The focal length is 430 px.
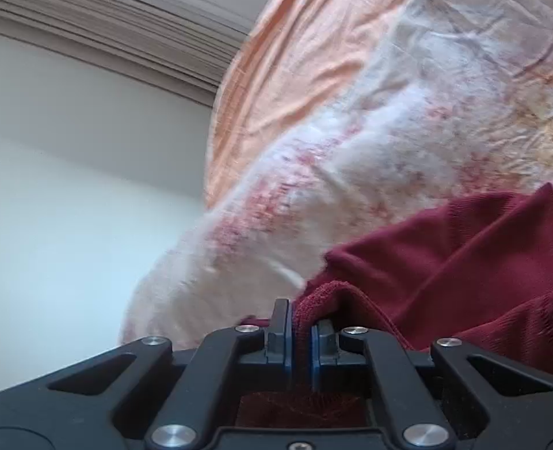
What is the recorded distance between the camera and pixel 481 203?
0.719 feet

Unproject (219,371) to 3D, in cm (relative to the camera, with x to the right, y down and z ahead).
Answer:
(-1.1, 2.8, 7.8)

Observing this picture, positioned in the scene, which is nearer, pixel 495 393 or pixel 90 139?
pixel 495 393

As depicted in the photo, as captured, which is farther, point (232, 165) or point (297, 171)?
point (232, 165)

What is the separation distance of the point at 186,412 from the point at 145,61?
2.63 meters

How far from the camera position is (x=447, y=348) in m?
0.09

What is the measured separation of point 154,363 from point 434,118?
0.26 meters

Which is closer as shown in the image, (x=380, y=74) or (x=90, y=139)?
(x=380, y=74)

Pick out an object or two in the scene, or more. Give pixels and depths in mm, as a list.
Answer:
- dark red garment [469,267]: 211 mm

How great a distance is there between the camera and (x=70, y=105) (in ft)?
6.92

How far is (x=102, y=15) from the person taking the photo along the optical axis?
2091 mm

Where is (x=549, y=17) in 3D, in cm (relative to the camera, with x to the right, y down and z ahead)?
(17.8, -13.5, 21.5)

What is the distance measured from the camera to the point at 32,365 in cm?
137.4

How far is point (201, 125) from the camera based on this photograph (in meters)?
2.56

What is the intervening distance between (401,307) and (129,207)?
1.92 meters

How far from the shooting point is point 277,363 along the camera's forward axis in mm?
93

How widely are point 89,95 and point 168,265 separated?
76.65 inches

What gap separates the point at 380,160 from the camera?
312 mm
